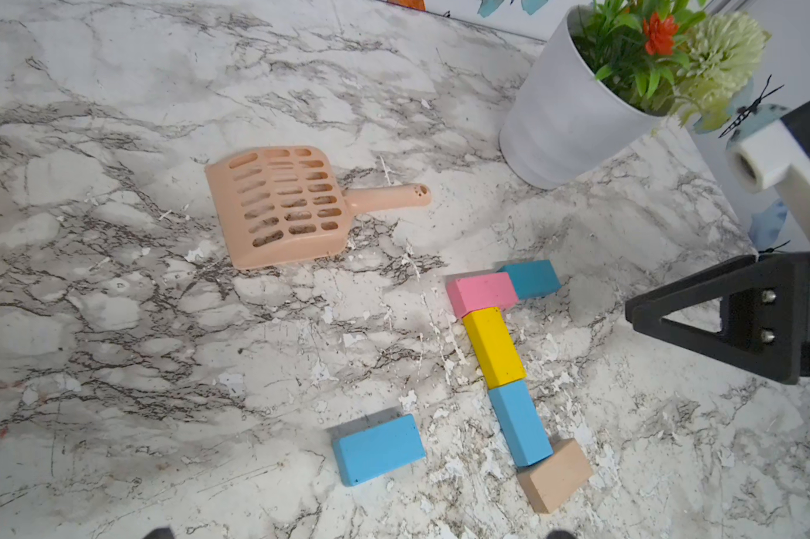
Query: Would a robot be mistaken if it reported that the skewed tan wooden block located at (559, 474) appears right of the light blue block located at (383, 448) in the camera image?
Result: No
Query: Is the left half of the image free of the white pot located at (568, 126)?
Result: Yes
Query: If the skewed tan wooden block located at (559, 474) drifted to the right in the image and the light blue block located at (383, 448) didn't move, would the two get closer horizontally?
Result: No
